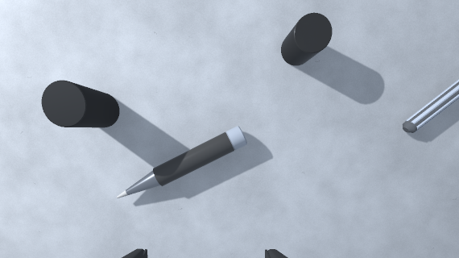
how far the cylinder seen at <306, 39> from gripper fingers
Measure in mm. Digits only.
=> 164
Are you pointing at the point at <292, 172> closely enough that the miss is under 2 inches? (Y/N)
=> N
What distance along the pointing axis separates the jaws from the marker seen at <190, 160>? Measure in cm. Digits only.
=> 7.7
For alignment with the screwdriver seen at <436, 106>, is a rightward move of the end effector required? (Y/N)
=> Y
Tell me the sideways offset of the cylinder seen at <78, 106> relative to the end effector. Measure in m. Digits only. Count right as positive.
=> -0.089
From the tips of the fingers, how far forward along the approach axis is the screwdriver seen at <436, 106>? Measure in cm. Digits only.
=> 8.5
